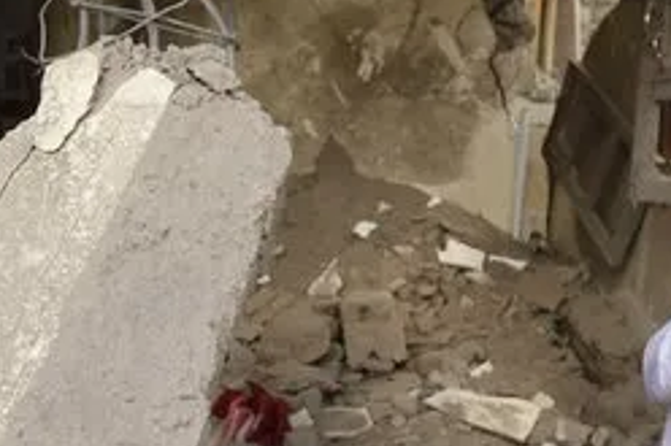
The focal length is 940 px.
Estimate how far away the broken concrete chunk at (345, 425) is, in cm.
327.9
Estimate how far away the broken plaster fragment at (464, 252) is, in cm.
503.5
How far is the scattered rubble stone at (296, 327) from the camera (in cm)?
400.0
